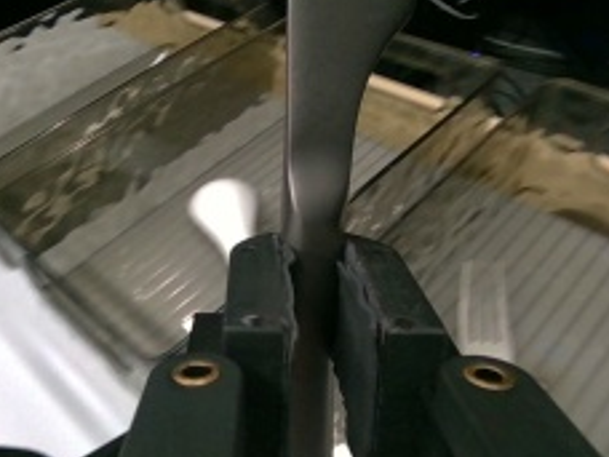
the surface at column 458, row 68 depth estimate: 36.0 cm
Euclidean distance the upright metal utensil located at column 327, row 169 to the surface at column 276, row 442: 4.3 cm
the upright metal utensil located at column 327, row 169 depth: 9.4 cm
distance camera to the surface at column 255, row 228: 35.8 cm
viewer distance to the surface at column 372, row 418: 7.4 cm
the surface at column 236, row 89 depth estimate: 41.9 cm
more distant: the surface at column 4, row 396 or the surface at column 276, row 442: the surface at column 4, row 396
lens-to-surface at column 436, row 292 distance: 32.1 cm
